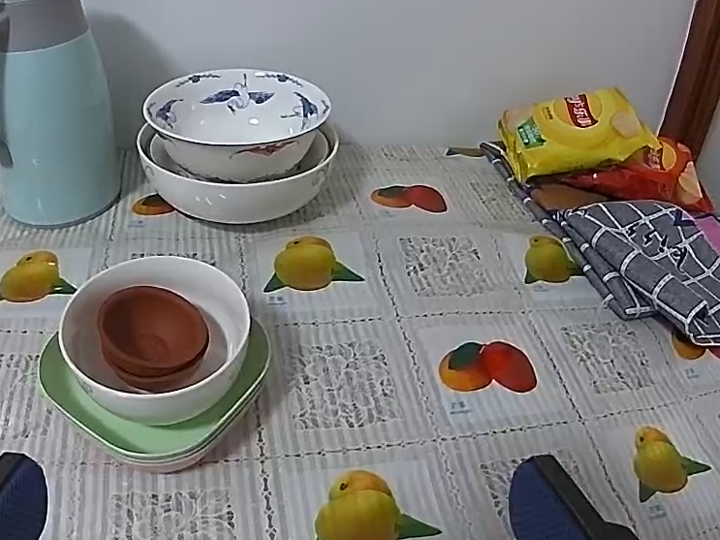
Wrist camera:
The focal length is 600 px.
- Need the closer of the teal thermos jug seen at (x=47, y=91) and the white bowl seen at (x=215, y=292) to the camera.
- the white bowl
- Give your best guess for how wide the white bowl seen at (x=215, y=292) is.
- 12.0 centimeters
